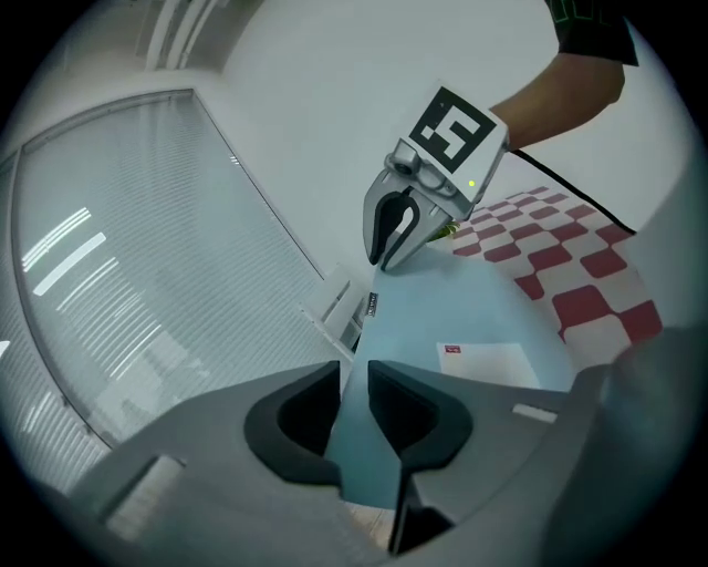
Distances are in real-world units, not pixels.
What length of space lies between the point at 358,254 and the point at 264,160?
0.71 m

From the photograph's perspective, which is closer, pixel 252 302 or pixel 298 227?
pixel 252 302

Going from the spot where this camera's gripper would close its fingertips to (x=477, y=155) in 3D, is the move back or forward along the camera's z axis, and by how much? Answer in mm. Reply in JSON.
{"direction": "back", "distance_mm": 21}

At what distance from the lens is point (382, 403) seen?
8.0cm

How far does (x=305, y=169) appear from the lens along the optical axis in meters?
0.71

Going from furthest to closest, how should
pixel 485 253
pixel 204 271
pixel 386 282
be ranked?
pixel 204 271 → pixel 485 253 → pixel 386 282

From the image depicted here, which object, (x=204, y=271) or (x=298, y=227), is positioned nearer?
(x=204, y=271)

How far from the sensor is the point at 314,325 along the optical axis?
0.69 m

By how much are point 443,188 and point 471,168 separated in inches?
1.56

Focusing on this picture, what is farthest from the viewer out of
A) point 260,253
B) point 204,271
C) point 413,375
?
point 260,253

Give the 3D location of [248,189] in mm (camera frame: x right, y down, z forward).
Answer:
(-474, -419, 635)

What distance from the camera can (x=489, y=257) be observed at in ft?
1.06

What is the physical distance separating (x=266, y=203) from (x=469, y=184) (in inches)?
32.44

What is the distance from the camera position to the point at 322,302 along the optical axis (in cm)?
72.1

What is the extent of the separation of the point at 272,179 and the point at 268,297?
61.8cm

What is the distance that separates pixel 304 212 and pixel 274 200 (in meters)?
0.16

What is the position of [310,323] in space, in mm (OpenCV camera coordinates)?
(-184, 185, 708)

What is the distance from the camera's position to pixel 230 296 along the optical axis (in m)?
0.50

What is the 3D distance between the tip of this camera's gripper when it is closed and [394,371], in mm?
34

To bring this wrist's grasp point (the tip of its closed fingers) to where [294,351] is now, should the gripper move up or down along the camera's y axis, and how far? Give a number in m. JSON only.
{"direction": "down", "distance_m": 0.227}

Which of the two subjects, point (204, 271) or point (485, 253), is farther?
point (204, 271)

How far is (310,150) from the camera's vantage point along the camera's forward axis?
25.96 inches

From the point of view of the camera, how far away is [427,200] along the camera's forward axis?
0.15 metres

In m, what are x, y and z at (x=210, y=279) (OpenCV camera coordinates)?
(-0.476, -0.007, 0.464)

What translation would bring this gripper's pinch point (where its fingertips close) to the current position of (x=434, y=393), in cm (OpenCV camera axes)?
(2.4, -1.0, -5.6)

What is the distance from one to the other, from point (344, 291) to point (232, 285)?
505mm

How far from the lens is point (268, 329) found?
57.2cm
